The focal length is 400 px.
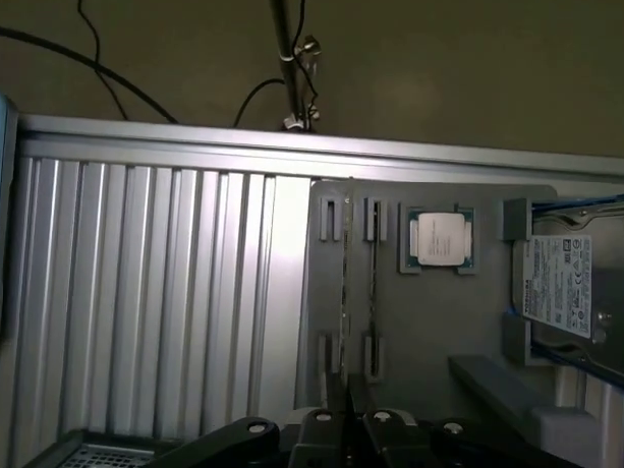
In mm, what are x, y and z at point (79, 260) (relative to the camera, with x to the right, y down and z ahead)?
(-199, 23, 341)

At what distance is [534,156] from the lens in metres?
0.342

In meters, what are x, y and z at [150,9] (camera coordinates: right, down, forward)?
(-0.489, -0.678, 1.200)

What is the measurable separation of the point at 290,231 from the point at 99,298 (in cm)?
17.4

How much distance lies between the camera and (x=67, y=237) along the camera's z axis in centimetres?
34.1

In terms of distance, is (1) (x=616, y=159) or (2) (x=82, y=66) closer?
(1) (x=616, y=159)

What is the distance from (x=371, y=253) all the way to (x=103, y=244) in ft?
0.748

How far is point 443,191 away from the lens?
0.334 metres

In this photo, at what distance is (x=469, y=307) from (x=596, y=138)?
1.175m

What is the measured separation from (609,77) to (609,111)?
104mm

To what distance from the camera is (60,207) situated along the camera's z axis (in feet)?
1.121

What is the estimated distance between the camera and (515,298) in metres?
0.320

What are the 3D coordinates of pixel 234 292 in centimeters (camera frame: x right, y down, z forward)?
(-6.6, 5.0, 34.1)

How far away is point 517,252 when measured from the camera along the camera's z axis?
1.050 ft

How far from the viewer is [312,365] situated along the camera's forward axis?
332 millimetres

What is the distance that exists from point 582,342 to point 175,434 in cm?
31.5

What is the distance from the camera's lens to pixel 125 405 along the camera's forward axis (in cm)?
33.7

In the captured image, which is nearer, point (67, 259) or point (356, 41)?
point (67, 259)

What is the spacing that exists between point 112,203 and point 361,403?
0.985ft

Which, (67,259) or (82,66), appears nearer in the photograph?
(67,259)

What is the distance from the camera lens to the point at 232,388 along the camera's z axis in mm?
340
